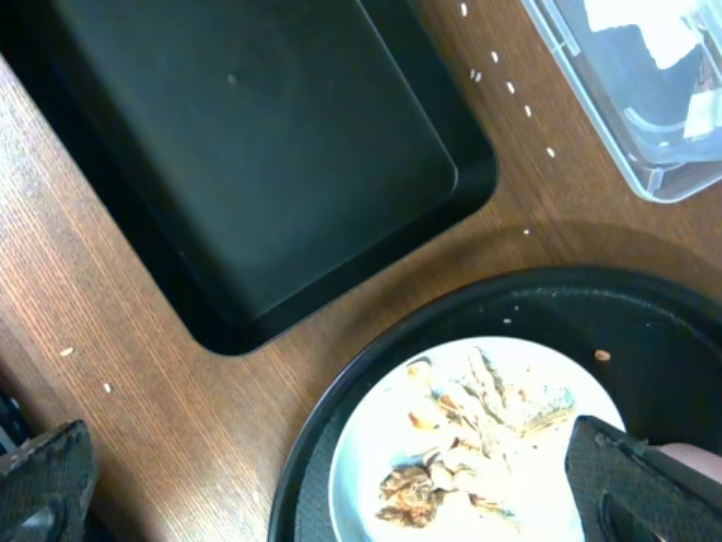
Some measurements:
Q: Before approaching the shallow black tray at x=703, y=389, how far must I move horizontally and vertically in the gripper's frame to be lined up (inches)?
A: 9.5 inches right; 5.3 inches down
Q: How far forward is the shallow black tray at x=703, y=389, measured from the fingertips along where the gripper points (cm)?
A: about 18.0 centimeters
